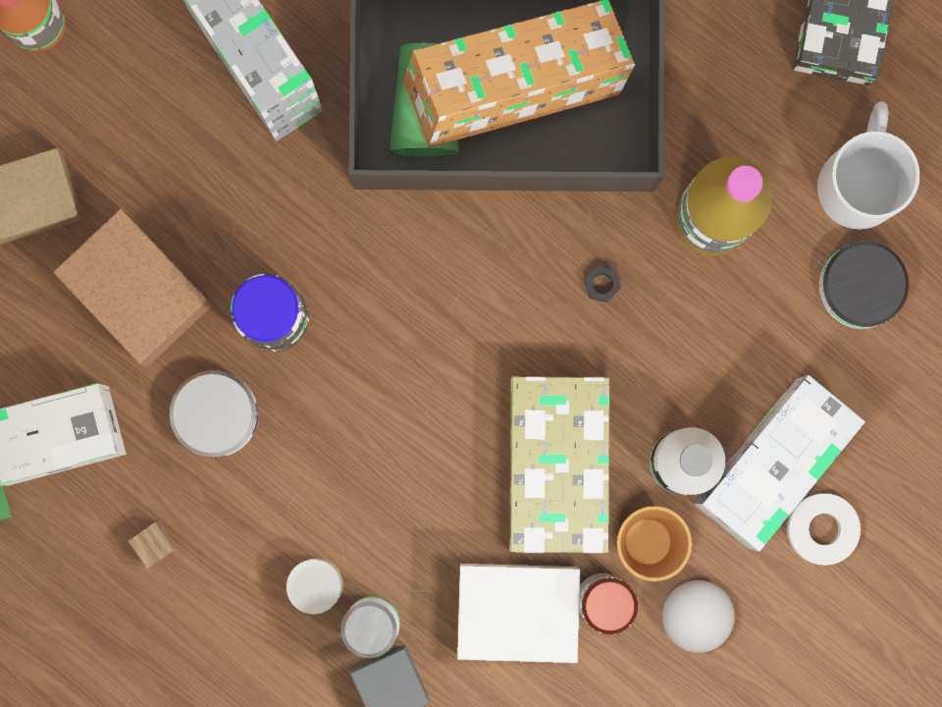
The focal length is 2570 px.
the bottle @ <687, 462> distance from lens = 2.39 meters
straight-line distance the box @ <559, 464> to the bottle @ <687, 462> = 0.15 meters
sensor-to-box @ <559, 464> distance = 2.48 meters
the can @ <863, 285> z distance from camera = 2.53 meters
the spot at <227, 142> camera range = 2.57 meters
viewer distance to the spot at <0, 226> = 2.53 meters
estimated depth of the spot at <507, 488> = 2.55 meters
